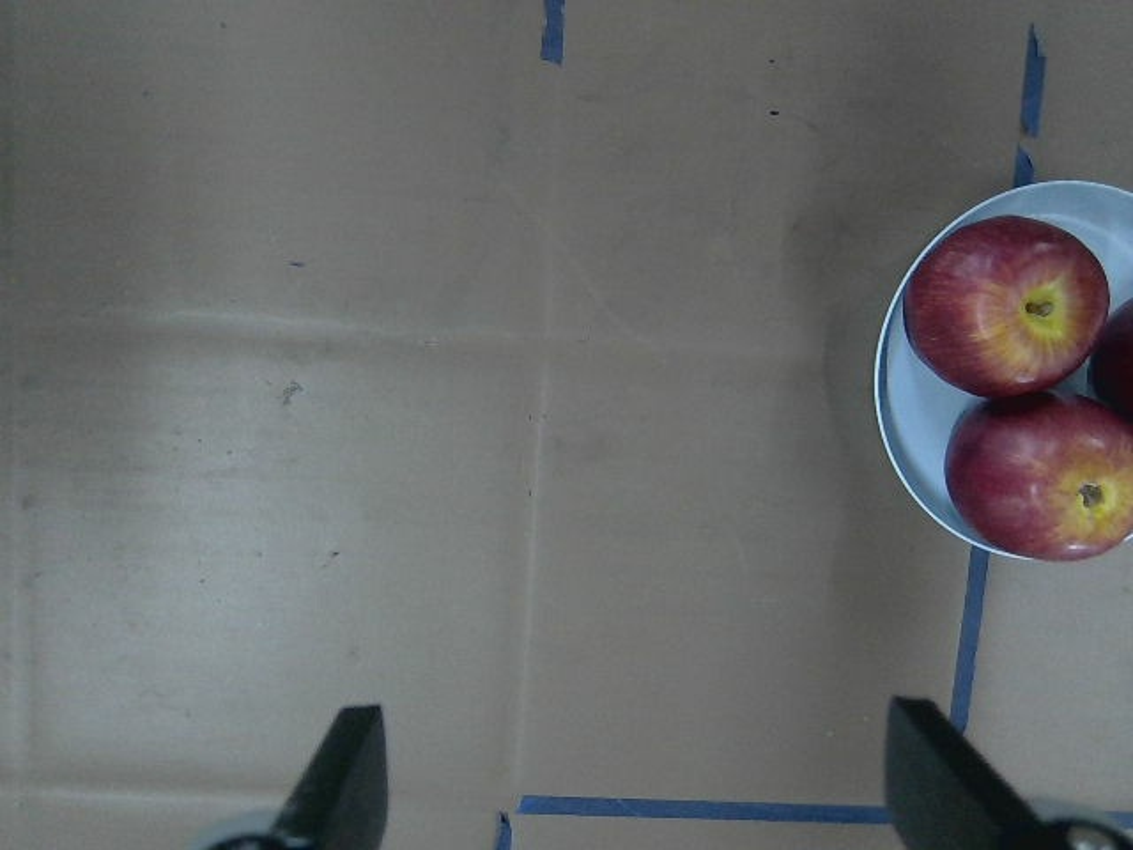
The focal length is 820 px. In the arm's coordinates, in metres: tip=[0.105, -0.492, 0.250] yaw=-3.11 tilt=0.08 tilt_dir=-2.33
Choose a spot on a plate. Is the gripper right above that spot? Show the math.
Plate: at (917, 406)
Going straight down, the gripper lands at: (569, 520)
Gap right in the image ≈ 0.174 m
Gap up in the image ≈ 0.054 m
Image right, in the arm's axes = (cos(yaw), sin(yaw)) = (cos(-3.11), sin(-3.11)) = (-1.000, -0.032)
Image up, in the arm's axes = (-sin(yaw), cos(yaw)) = (0.032, -1.000)
Move = gap right × image right + gap up × image up = 0.174 × (-1.000, -0.032) + 0.054 × (0.032, -1.000) = (-0.172, -0.060) m
Goal = tip + move = (0.105, -0.492) + (-0.172, -0.060) = (-0.067, -0.552) m
Distance to move = √((-0.172)² + (-0.060)²) = 0.182 m
Lined up (within 0.02 m)? 0.182 ≥ 0.02, so no
